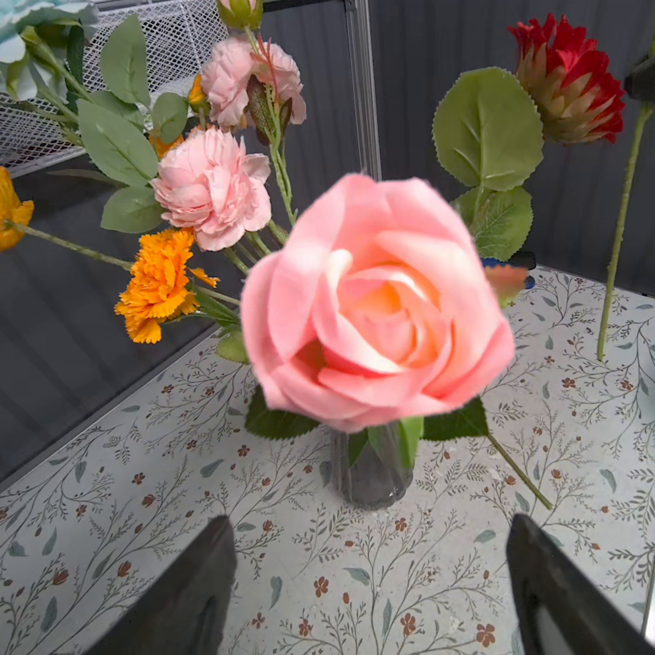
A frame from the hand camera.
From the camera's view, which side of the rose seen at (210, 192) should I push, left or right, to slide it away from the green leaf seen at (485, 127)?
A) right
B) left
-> A
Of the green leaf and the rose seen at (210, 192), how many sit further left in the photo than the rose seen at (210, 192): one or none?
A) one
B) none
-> B
